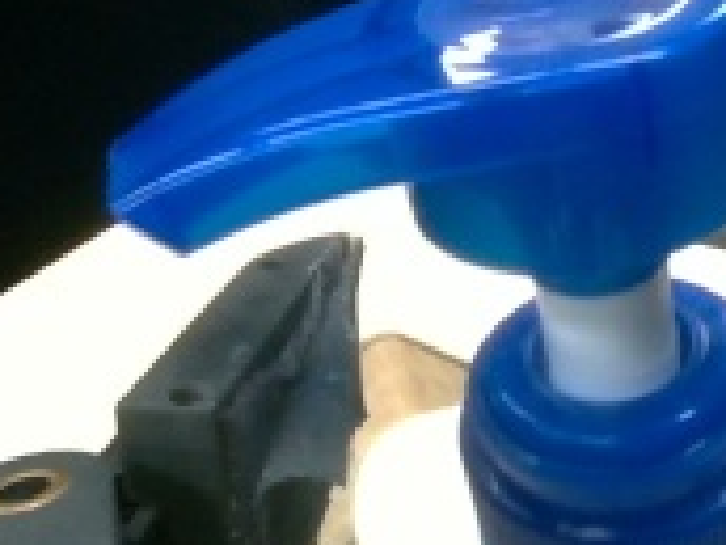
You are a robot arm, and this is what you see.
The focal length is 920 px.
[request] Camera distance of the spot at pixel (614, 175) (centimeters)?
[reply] Approx. 6.8 cm
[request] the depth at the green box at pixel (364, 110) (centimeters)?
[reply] Can't see any green box
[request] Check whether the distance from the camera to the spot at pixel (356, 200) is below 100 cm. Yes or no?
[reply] Yes
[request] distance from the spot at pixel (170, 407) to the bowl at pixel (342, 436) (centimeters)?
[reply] Bowl not found
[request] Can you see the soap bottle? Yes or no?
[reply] Yes
